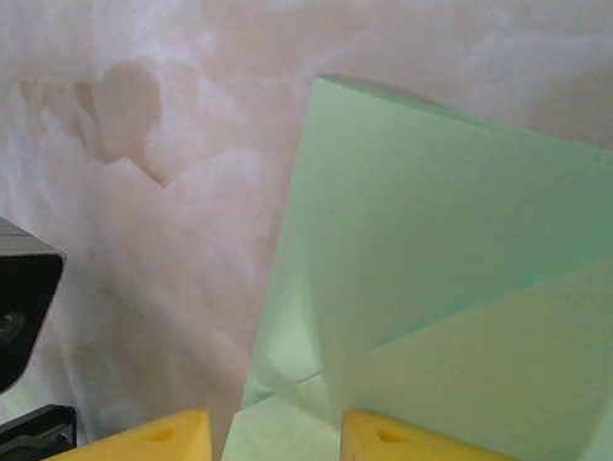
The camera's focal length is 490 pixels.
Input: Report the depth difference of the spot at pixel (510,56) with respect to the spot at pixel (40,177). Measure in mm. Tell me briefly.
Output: Looks like -90 mm.
